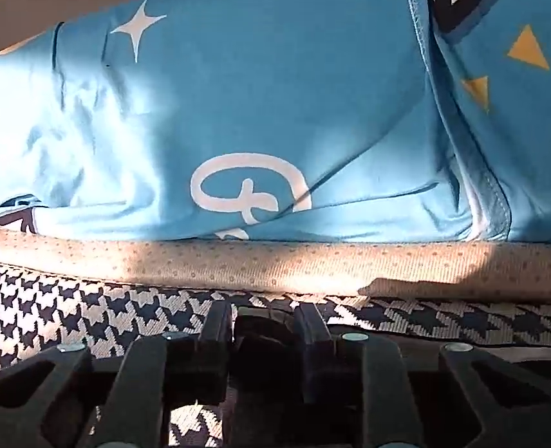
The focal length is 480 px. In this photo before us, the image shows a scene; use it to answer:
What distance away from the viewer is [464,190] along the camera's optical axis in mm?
226

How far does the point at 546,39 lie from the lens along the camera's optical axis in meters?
0.191

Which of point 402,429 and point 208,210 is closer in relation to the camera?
point 402,429

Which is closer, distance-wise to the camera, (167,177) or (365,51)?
(365,51)

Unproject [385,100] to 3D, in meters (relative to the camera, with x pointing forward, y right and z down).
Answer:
(0.233, 0.056, -0.062)

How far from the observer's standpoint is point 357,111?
0.792ft

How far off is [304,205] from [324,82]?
2.68 inches

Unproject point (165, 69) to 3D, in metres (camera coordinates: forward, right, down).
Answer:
(0.285, -0.069, -0.096)

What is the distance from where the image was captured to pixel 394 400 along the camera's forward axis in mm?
72

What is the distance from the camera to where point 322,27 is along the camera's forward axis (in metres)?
0.238

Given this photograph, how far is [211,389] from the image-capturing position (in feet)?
0.299

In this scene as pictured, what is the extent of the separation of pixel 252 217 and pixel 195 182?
0.044 metres

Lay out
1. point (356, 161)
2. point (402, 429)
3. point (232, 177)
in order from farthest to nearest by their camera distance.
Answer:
point (232, 177) > point (356, 161) > point (402, 429)

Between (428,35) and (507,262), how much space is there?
0.378ft

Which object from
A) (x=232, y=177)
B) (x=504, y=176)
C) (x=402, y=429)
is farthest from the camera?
(x=232, y=177)

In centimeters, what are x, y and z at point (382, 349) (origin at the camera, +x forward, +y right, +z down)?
(9.0, 2.1, 2.5)

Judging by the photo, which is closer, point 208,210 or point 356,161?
point 356,161

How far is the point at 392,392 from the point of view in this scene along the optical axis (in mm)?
74

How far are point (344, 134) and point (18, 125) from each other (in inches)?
10.69

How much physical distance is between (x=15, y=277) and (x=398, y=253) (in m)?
0.283

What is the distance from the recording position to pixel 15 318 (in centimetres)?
29.0

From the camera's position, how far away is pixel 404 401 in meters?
0.071

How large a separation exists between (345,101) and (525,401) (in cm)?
19.5
